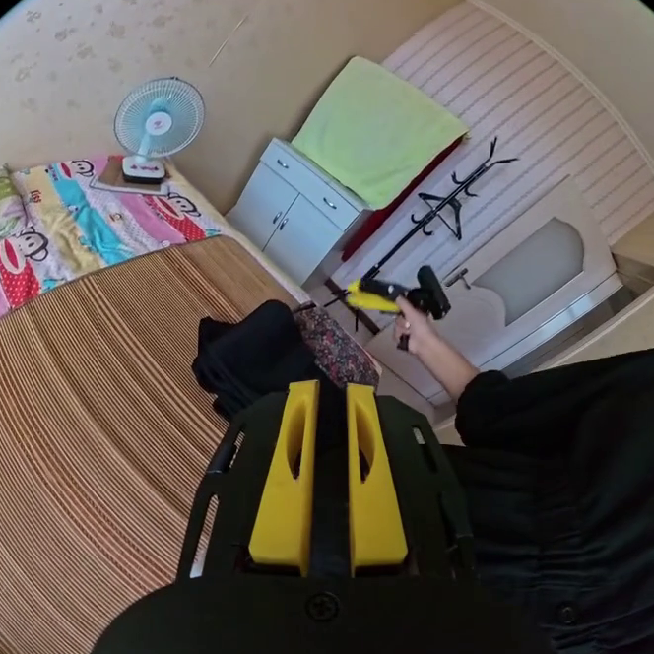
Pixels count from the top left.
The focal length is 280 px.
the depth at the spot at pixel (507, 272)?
2.21 meters.
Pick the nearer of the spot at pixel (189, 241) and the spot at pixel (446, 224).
The spot at pixel (189, 241).
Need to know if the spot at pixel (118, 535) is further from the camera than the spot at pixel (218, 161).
No.
